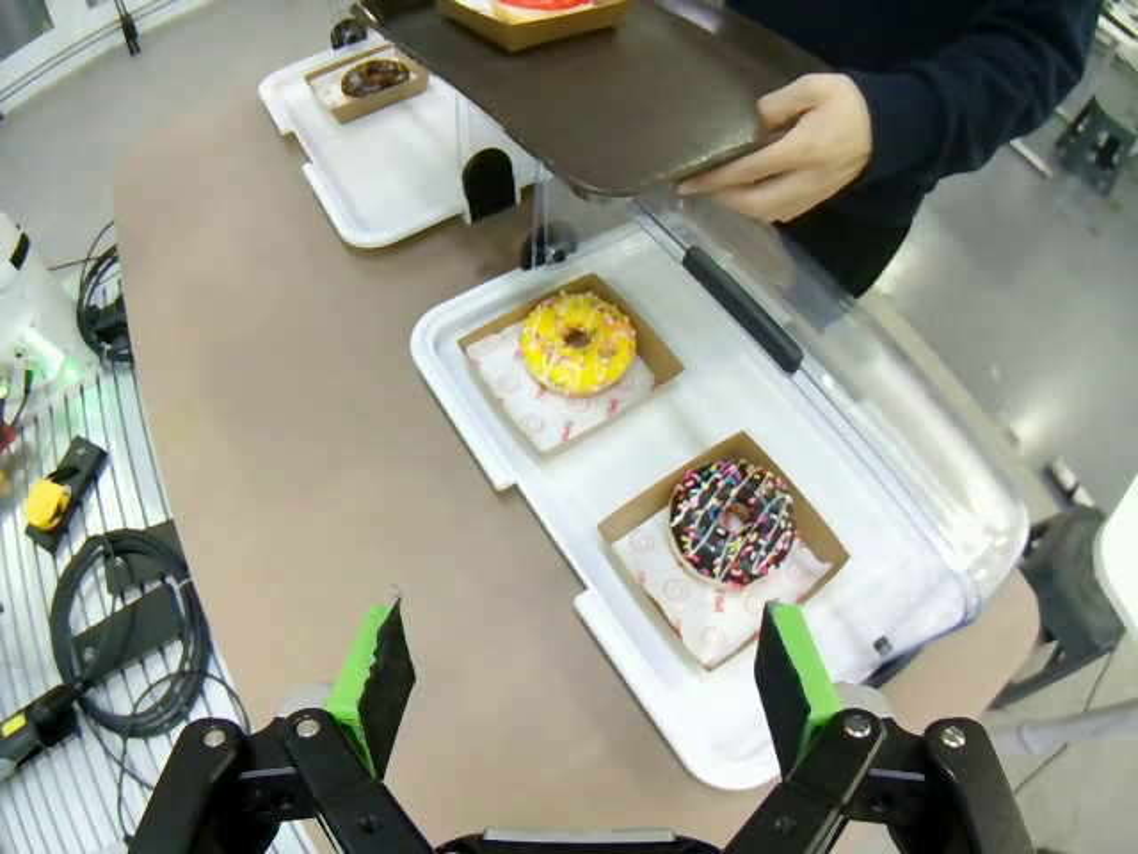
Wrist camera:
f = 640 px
open gripper how much for the yellow donut located at 578,342?
0.094 metres.
Guess how far the yellow donut located at 578,342 is from the lens.
0.525 metres.
How far away from the viewer does the dark sprinkled donut located at 374,75 sit?
0.732 metres.
